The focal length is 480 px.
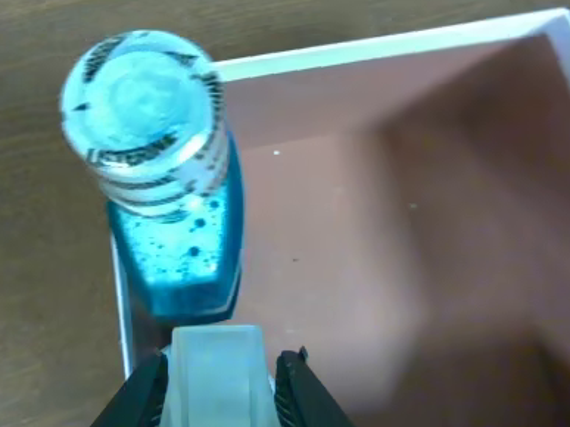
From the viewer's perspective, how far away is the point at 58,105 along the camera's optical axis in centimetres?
27.4

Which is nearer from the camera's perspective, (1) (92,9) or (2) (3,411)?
(2) (3,411)

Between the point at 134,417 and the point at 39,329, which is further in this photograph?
the point at 39,329

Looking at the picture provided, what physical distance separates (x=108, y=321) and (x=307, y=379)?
191mm

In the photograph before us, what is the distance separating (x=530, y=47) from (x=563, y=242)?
0.284 ft

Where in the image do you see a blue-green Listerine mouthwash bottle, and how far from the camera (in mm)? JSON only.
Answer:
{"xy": [156, 164], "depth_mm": 88}

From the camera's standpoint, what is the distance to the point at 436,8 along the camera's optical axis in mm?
315

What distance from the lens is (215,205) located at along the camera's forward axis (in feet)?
0.416

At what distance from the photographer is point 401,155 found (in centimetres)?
28.1

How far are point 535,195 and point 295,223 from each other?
0.116 metres

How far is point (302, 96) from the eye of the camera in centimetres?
21.5

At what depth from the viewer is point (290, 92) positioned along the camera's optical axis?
208 mm

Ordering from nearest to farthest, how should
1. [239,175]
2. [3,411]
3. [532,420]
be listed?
[239,175] < [3,411] < [532,420]

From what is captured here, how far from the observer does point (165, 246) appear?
124 mm

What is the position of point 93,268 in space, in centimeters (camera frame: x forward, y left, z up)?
(25.0, 10.4, -3.0)

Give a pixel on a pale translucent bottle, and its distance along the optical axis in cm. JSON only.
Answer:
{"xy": [215, 399], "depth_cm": 8.1}

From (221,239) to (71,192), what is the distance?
0.557ft

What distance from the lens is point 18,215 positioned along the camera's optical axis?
0.832 ft

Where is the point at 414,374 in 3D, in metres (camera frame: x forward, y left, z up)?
(0.252, -0.065, -0.082)
